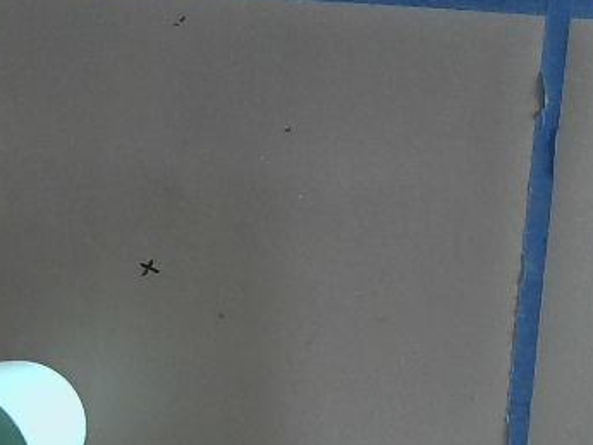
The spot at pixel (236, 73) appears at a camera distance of 34 centimetres.
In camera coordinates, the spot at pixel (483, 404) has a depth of 33 centimetres.
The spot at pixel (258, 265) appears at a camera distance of 34 centimetres.
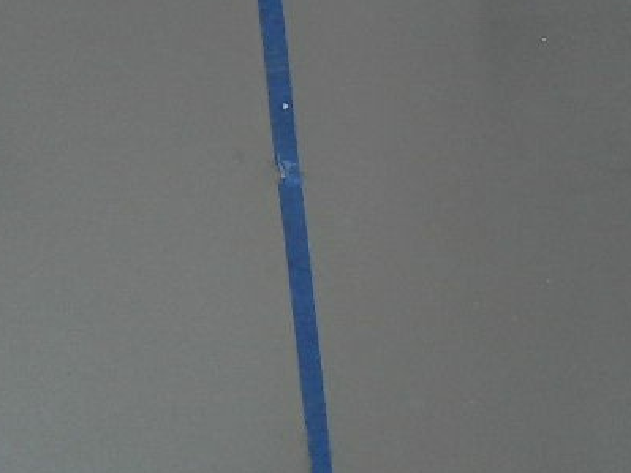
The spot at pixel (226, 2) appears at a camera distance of 29 centimetres.
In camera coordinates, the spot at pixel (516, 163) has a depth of 31 centimetres.
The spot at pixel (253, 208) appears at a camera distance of 31 centimetres.
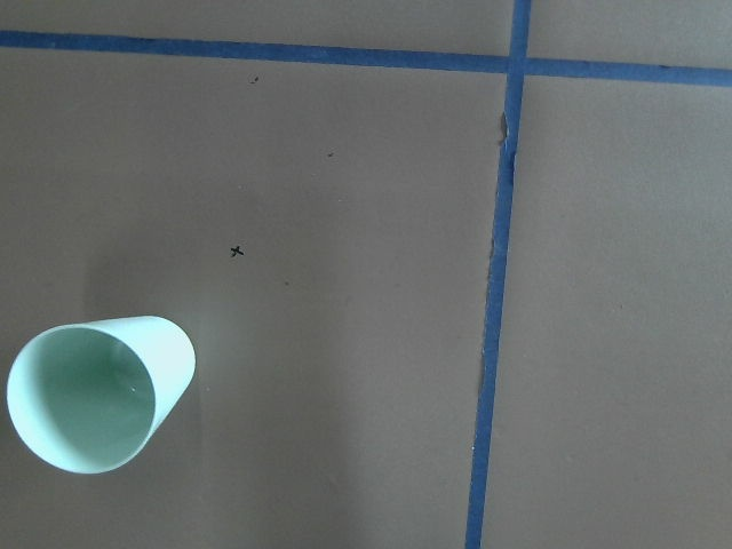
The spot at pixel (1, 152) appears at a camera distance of 33 centimetres.
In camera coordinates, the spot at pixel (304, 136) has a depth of 32 centimetres.
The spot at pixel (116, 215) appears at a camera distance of 33 centimetres.
